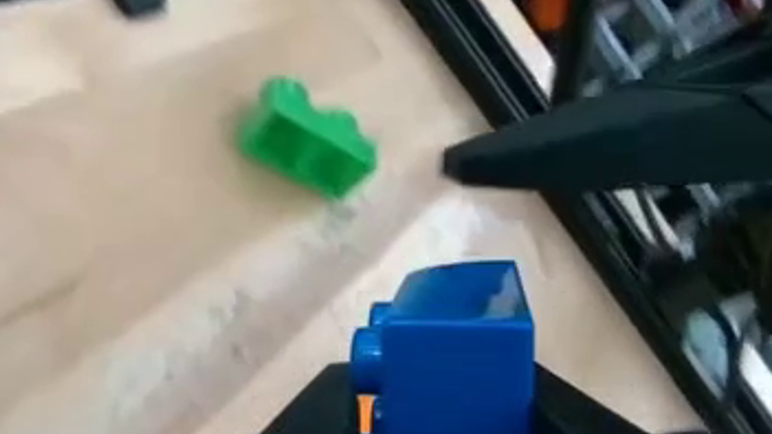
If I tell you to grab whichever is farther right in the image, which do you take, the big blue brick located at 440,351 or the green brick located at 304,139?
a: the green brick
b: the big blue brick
b: the big blue brick
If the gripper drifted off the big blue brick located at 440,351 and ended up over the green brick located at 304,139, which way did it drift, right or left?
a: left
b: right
a: left
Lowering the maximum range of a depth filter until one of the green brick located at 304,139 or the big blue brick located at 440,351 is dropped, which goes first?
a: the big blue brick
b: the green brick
b: the green brick
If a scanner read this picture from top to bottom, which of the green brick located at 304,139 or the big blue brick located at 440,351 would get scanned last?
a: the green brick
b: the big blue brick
b: the big blue brick
